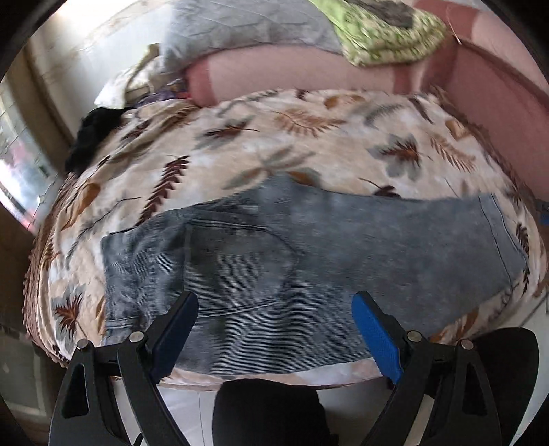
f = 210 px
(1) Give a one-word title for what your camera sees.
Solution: Bedding
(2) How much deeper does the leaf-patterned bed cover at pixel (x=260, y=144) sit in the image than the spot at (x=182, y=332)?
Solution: around 29.3 cm
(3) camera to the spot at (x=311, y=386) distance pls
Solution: around 21.0 cm
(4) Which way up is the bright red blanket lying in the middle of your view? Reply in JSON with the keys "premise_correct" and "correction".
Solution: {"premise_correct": false, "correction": "The blanket in the middle is grey, not bright red."}
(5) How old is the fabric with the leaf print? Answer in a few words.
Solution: Can't tell from a photo
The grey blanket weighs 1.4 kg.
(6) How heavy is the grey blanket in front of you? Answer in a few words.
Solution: 1.4 kg
